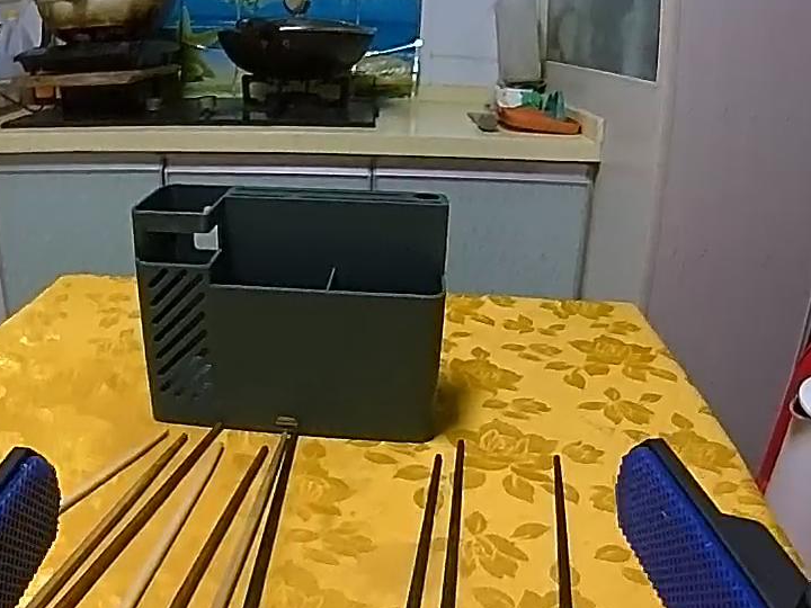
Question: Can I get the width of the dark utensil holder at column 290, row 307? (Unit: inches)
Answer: Maybe 8.0 inches.

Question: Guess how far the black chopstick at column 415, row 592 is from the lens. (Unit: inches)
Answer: I'd estimate 13.2 inches.

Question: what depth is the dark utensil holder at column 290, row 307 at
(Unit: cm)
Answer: It's roughly 45.0 centimetres from the lens.

